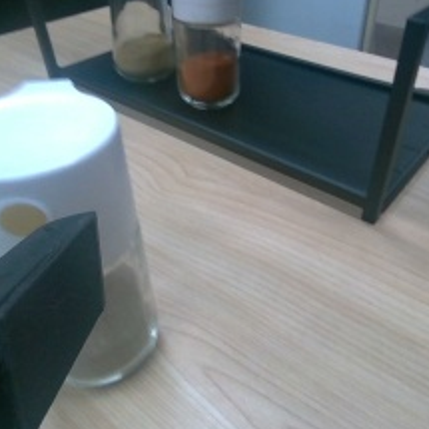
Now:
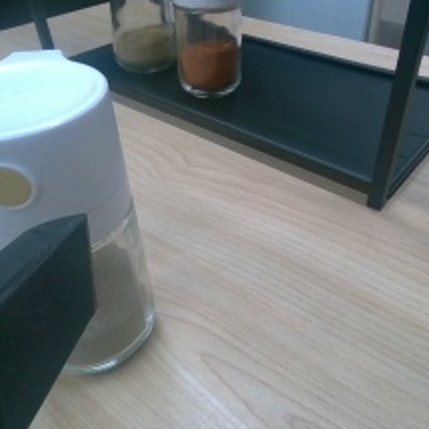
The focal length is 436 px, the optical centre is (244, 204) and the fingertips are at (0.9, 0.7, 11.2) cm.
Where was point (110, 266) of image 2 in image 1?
[118, 284]
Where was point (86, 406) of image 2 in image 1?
[93, 417]
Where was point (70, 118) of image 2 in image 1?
[84, 156]
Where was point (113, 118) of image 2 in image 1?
[122, 148]
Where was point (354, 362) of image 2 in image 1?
[348, 374]
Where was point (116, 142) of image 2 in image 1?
[124, 171]
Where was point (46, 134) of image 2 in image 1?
[62, 172]
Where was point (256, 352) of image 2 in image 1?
[255, 365]
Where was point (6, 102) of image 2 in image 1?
[23, 139]
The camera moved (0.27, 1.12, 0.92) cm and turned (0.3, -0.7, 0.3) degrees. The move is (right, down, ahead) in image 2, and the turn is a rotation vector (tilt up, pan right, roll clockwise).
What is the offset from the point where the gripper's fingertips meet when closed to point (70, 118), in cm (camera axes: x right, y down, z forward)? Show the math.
In image 1: (84, 156)
Lens distortion: small
Without the rotation = (84, 156) rotated by (-0.3, 0.7, -0.3) degrees = (90, 159)
Shift in y = 159 - 118 = 41 px
Pixels from centre = 159 - 204 = -45 px
Depth = (focal length * move down - pixels from centre * move ahead) / shift = (436 * 1.12 - (-45) * 0.92) / 41 = (488.32 - (-41.4)) / 41 = 529.72 / 41 = 12.9 cm
Right of the camera = (x - centre x) * depth / focal length = (70 - 244) * 12.9 / 436 = -5.1 cm
Down from the camera = (y - centre y) * depth / focal length = (118 - 204) * 12.9 / 436 = -2.5 cm
From the fingertips = (right, down, depth) - fingertips = (-5.1, -2.5, 12.9) - (0.9, 0.7, 11.2) = (-6.0, -3.2, 1.7) cm
Between the fingers? no
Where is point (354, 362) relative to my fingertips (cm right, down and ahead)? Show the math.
In image 1: (348, 374)
Lens distortion: small
Without the rotation = (348, 374) rotated by (-0.3, 0.7, -0.3) degrees = (355, 377)
Shift in y = 377 - 362 = 15 px
Pixels from centre = 377 - 204 = 173 px
Depth = (focal length * move down - pixels from centre * move ahead) / shift = (436 * 1.12 - 173 * 0.92) / 15 = (488.32 - 159.16) / 15 = 329.16 / 15 = 21.9 cm
Right of the camera = (x - centre x) * depth / focal length = (354 - 244) * 21.9 / 436 = 5.5 cm
Down from the camera = (y - centre y) * depth / focal length = (362 - 204) * 21.9 / 436 = 7.9 cm
From the fingertips = (right, down, depth) - fingertips = (5.5, 7.9, 21.9) - (0.9, 0.7, 11.2) = (4.6, 7.2, 10.7) cm
Between the fingers? no
